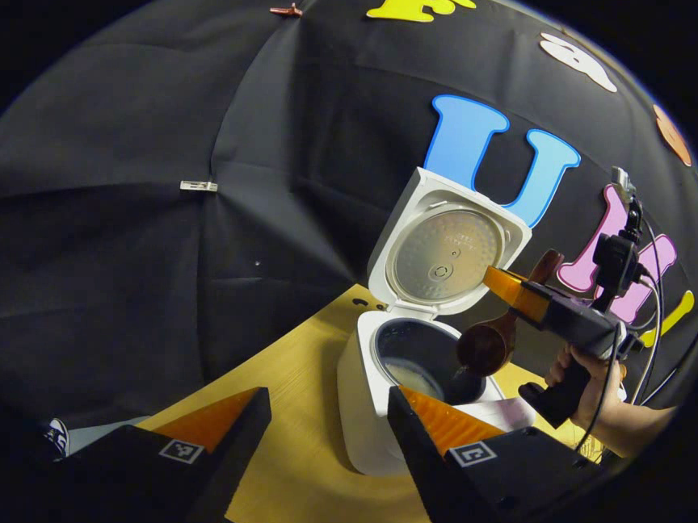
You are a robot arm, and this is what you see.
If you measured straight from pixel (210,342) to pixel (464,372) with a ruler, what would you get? approx. 69.6 cm
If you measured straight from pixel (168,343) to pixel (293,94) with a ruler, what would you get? approx. 83.1 cm
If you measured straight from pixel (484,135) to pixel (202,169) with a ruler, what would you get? approx. 61.9 cm
